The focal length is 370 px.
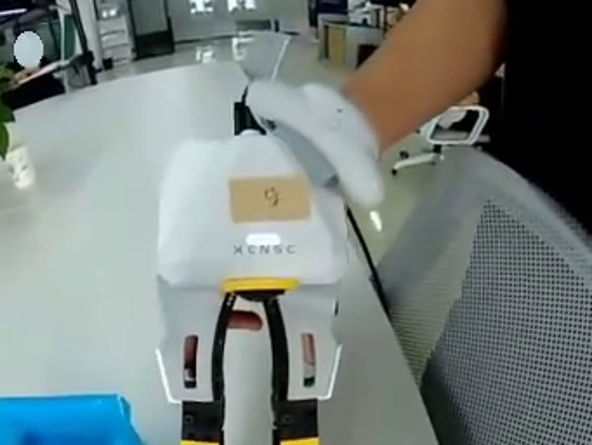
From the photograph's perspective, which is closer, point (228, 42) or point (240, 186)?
point (240, 186)

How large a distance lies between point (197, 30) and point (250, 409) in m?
6.198

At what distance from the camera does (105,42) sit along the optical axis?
4.953 m

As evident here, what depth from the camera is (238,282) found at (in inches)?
5.72

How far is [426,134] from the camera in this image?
189.7 centimetres

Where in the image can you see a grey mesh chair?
(570, 407)

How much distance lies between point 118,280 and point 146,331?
85 millimetres

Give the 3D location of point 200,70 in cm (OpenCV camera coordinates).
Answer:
(-35.6, -63.7, 138.3)

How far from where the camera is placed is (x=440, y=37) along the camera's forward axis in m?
0.246

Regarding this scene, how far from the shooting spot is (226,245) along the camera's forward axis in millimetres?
143

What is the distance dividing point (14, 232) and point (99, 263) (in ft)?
0.684

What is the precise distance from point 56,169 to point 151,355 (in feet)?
1.783

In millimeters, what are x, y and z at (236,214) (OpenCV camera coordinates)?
(-23, -3, 146)

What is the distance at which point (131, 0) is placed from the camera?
472.9 centimetres

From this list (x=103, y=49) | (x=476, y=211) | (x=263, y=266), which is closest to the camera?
(x=263, y=266)

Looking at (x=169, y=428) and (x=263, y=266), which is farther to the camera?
(x=169, y=428)

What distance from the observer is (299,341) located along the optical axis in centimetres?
17.2

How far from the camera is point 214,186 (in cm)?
15.0
